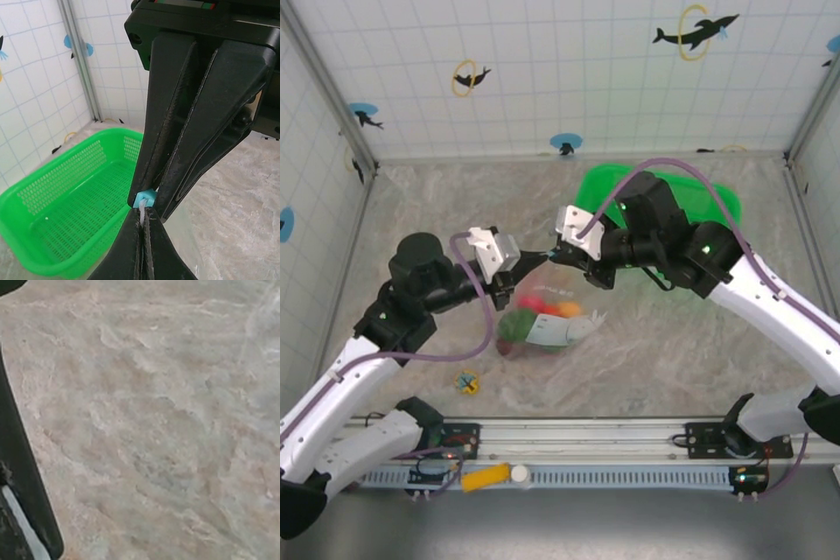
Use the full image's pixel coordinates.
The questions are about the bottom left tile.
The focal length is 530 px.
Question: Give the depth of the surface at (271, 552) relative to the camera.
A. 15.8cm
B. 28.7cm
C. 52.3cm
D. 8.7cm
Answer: C

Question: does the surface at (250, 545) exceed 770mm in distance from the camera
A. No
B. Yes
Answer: A

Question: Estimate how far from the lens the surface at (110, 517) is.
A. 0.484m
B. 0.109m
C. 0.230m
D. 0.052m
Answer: A

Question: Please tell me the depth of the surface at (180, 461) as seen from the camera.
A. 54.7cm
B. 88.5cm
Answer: A

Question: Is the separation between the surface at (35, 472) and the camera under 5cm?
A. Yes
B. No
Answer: B

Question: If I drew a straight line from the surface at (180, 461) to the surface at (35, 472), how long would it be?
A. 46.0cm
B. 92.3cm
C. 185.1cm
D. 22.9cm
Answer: A

